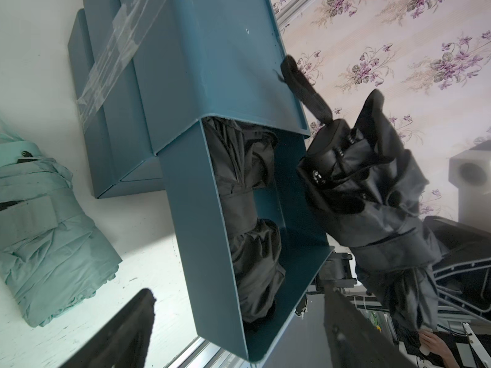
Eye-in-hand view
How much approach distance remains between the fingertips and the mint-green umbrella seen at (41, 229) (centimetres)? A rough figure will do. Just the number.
9
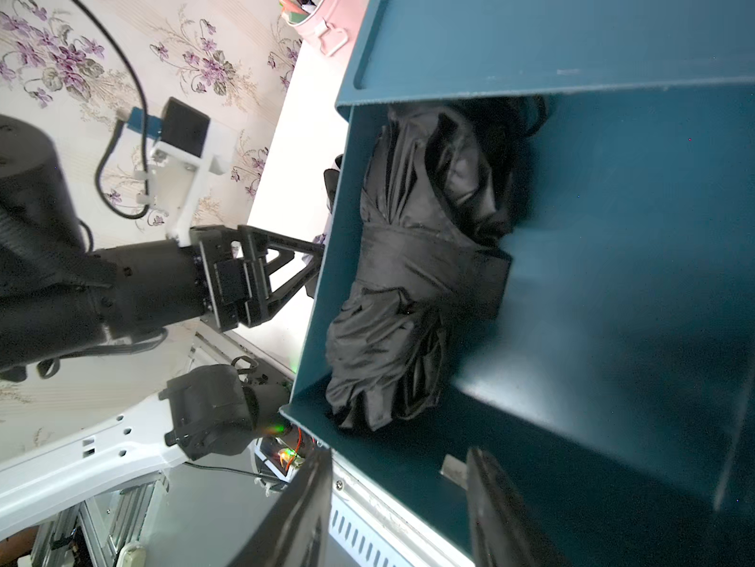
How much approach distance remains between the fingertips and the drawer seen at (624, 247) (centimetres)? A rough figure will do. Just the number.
7
